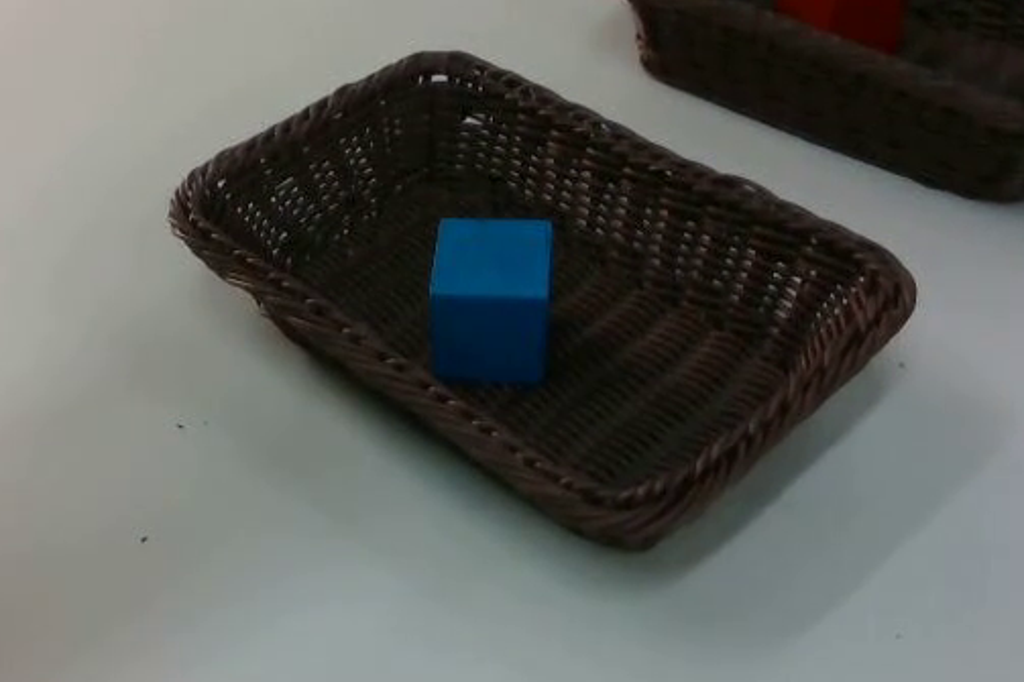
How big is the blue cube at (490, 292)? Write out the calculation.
Physical size ≈ 6.9 cm
Endpoints: (488, 381), (492, 220)
Size in the image = √((492 − 488)² + (381 − 220)²) = 161 px
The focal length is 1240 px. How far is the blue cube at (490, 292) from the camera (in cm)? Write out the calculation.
Distance from the camera = focal length × physical size / size in the image = 1240 × 6.9 / 161 = 53.1 cm
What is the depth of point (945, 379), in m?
0.55
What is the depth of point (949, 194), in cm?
64.1
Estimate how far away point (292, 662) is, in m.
0.47
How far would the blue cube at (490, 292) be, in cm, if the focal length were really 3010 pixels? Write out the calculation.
Distance from the camera = focal length × physical size / size in the image = 3010 × 6.9 / 161 = 129.0 cm
